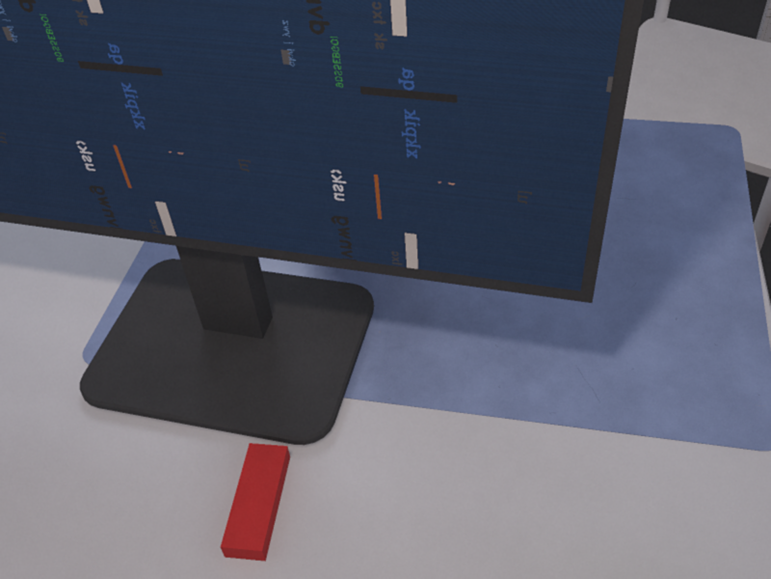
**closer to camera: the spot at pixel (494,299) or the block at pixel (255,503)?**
The block at pixel (255,503).

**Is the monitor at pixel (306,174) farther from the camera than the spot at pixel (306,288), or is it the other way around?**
The spot at pixel (306,288).

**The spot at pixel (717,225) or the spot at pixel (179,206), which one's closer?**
The spot at pixel (179,206).

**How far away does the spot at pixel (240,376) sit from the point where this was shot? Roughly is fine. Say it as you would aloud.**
Twenty-seven inches.

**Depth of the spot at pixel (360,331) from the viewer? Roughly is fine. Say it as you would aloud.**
Twenty-eight inches.

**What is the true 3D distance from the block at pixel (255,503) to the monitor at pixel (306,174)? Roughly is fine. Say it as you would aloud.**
Nine inches.

